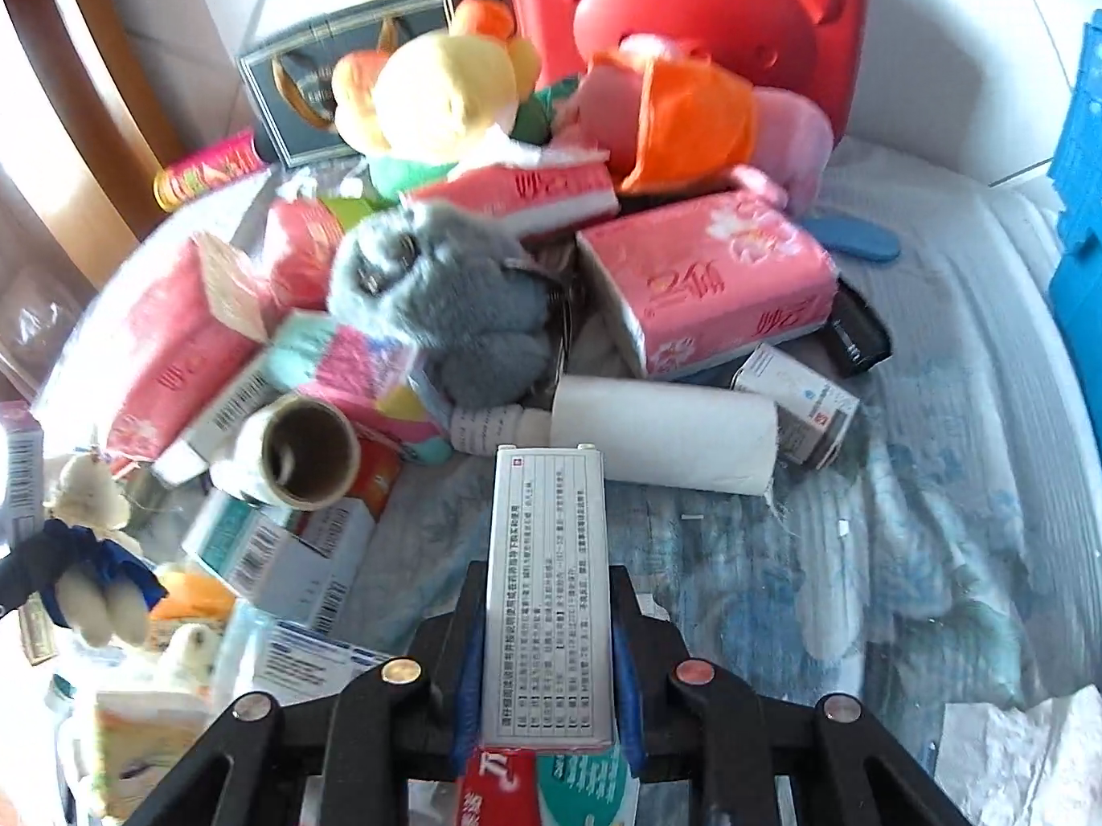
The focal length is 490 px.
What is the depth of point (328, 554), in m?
0.204
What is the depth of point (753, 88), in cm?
22.6
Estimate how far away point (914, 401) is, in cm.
23.1
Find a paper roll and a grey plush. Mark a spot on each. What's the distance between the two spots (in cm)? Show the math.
Paper roll: pixel (684, 436), depth ~ 20.1 cm
Grey plush: pixel (429, 277), depth ~ 18.0 cm
Difference in the image plane ~ 12.0 cm
Depth difference = 20.1 - 18.0 = 2.1 cm
Straight-line distance = sqrt(difference in the image plane**2 + depth difference**2) = sqrt(12.0**2 + 2.1**2) = 12.2 cm
